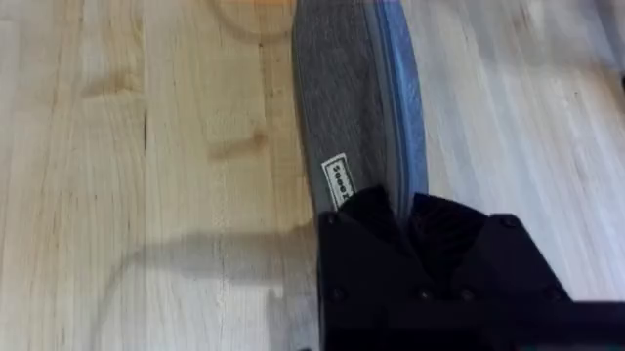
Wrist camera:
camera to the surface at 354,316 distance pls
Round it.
Measured from the camera, the surface at 354,316 is 9 cm away.
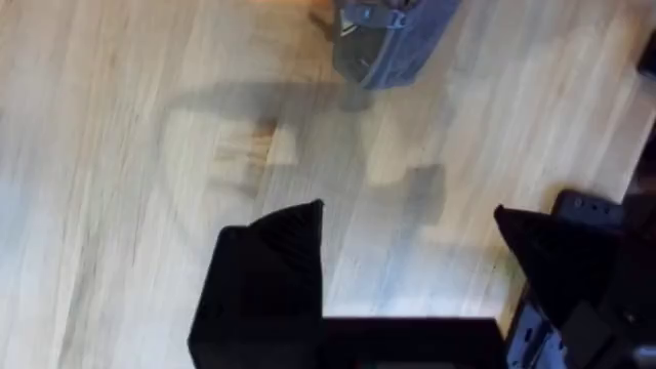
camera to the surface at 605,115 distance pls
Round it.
Measured from the camera, the surface at 605,115 is 37 cm away.
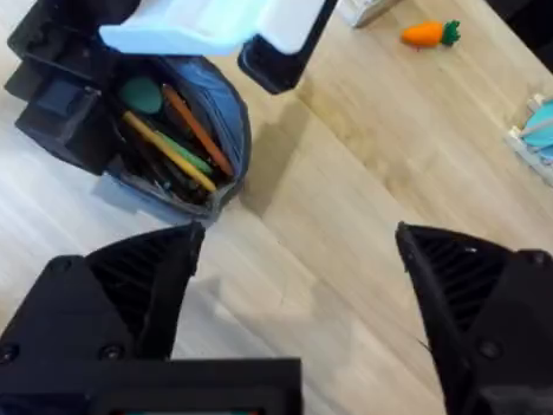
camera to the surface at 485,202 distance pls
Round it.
Measured from the camera, the surface at 485,202 is 54 cm away.
